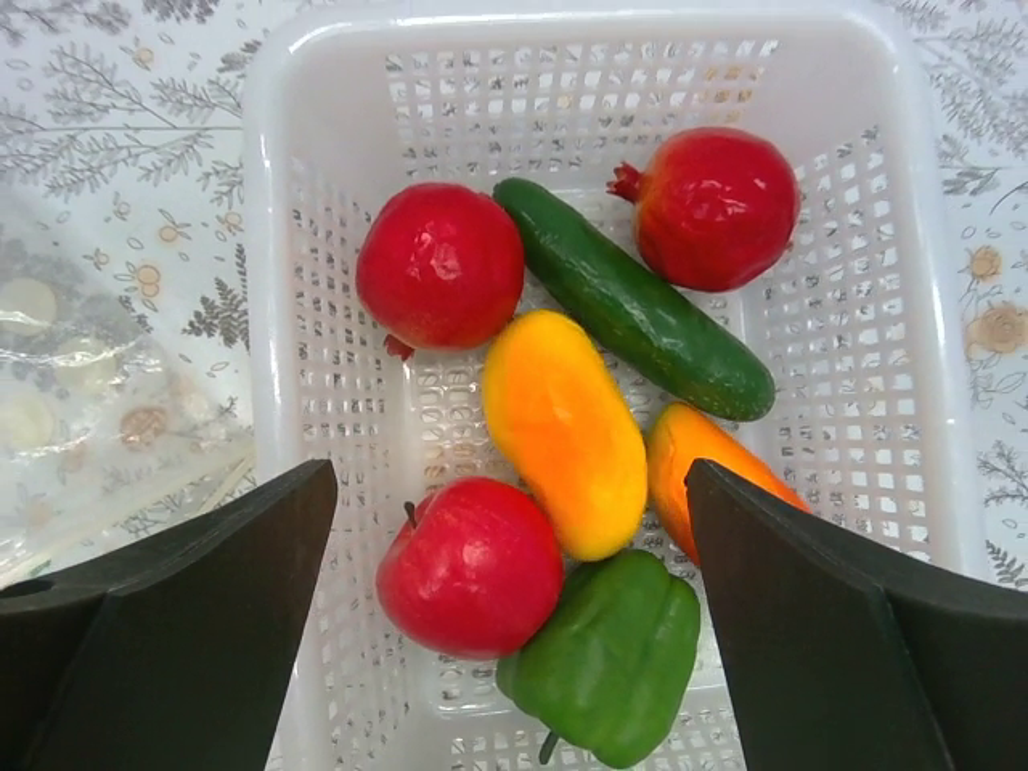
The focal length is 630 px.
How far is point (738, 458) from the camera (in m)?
0.295
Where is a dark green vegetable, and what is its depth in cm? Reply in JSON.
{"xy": [627, 305], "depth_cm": 29.5}
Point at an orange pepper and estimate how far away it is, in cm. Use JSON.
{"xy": [683, 437], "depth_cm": 29.6}
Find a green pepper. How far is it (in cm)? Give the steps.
Pixel: (604, 670)
Edge pixels: (549, 620), (674, 720)
Apparent size = sqrt((674 - 549)**2 + (720 - 620)**2) = 160 px
True size ~ 6.7 cm
Depth = focal length * true size / apparent size = 630 * 6.7 / 160 = 26.4 cm
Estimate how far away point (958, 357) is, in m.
0.239
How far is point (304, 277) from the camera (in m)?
0.243
